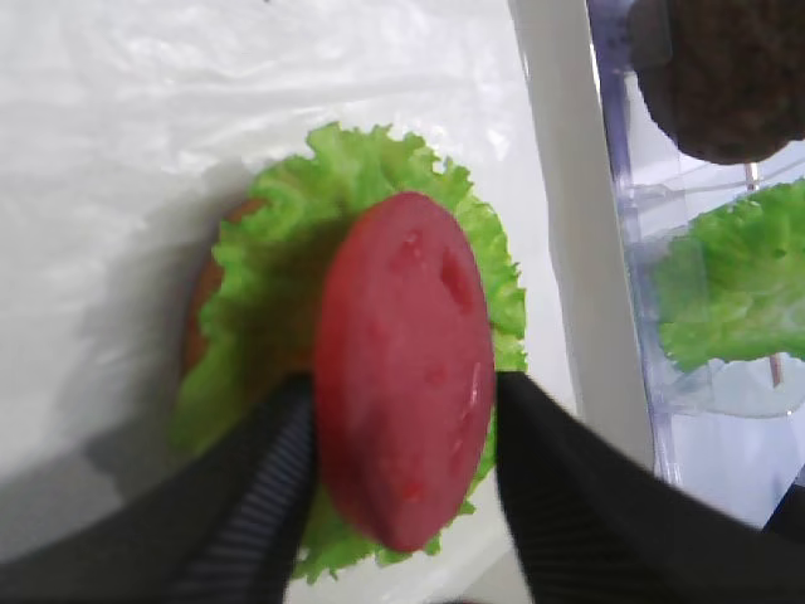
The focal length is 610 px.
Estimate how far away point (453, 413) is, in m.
0.130
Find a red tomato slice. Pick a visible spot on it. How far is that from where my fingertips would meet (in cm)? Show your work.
Where the fingertips would meet: at (409, 415), depth ≈ 12.1 cm
Red tomato slice: at (404, 339), depth ≈ 11.8 cm
Forward = object depth − fingertip depth = 11.8 − 12.1 = -0.3 cm
Right of the fingertips ≈ -0.1 cm
Down from the fingertips ≈ -1.5 cm
Total distance = √(forward² + right² + down²) = √((-0.3)² + (-0.1)² + (-1.5)²) = 1.5 cm
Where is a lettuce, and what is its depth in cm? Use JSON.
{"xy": [274, 254], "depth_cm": 13.5}
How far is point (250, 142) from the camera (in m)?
0.161
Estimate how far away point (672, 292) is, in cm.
28.7
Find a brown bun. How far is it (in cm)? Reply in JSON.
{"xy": [210, 276], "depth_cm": 14.0}
